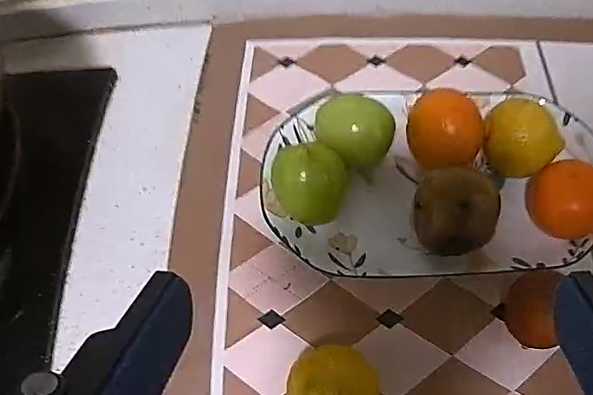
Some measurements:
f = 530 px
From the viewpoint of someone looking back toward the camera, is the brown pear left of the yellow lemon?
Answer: yes
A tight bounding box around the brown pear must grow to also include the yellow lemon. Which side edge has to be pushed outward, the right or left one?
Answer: left
